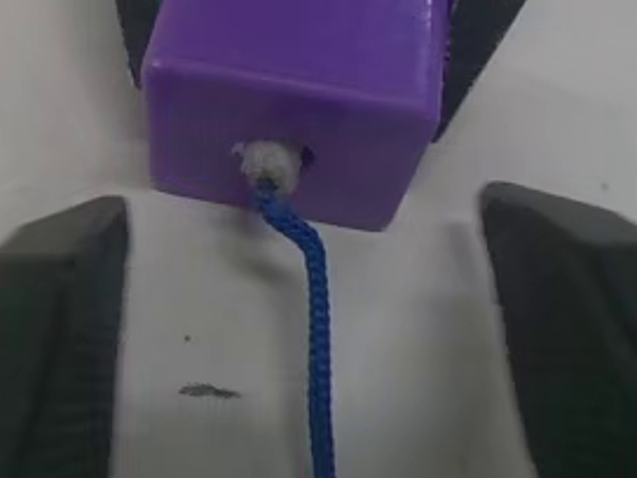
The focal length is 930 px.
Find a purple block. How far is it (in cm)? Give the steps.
Pixel: (300, 31)
Edges: (158, 19), (440, 66)
Size in pixels = sqrt((440 - 158)^2 + (66 - 19)^2) = 286 px
Actual size: about 2.7 cm
Distance = focal length * actual size / size in pixels = 930 * 2.7 / 286 = 8.8 cm
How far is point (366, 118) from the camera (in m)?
0.088
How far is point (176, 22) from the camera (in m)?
0.089
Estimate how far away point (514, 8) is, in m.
0.094
